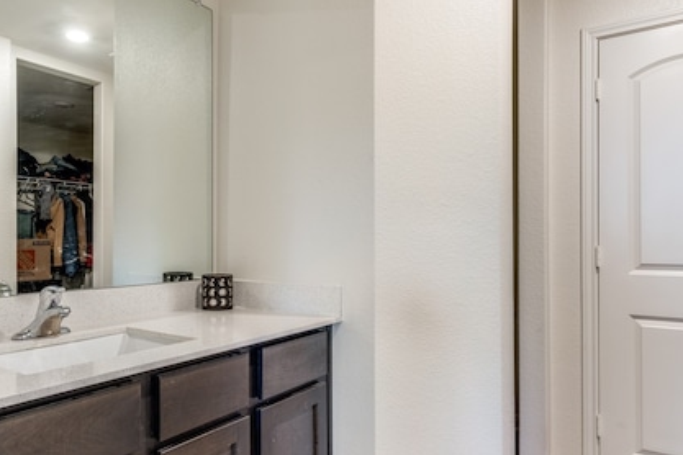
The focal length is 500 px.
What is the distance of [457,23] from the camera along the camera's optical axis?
170 cm

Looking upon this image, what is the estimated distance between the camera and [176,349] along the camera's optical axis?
47.4 inches

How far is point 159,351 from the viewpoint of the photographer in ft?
3.92

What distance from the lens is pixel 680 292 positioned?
2.25 metres

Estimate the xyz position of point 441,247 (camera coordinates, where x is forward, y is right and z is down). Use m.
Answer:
(1.68, 0.32, 0.07)

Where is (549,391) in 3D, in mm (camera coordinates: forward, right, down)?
(2426, 944, 762)

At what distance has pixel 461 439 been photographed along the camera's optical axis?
1661 millimetres

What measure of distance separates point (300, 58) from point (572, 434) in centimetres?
206

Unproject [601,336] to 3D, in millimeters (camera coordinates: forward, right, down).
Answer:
(2381, 1145, 489)

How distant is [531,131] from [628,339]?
1009mm

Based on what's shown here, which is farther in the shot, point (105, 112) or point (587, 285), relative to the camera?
point (587, 285)

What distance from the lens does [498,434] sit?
1.63 meters

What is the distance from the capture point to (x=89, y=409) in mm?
962

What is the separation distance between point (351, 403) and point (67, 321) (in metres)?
0.97

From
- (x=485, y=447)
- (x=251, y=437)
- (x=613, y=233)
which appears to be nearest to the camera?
(x=251, y=437)

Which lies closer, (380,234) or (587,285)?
(380,234)

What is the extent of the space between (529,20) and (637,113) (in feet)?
2.11

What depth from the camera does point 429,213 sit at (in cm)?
168

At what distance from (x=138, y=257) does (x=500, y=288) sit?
1251 mm

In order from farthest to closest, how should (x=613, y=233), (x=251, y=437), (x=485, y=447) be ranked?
(x=613, y=233) → (x=485, y=447) → (x=251, y=437)

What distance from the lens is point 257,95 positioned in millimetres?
1962

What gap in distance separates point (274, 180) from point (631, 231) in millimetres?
1575
